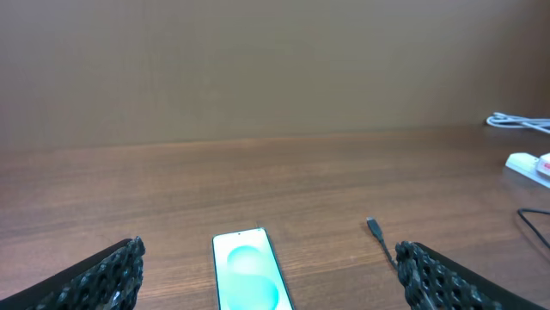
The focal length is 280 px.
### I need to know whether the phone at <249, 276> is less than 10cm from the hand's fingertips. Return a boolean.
false

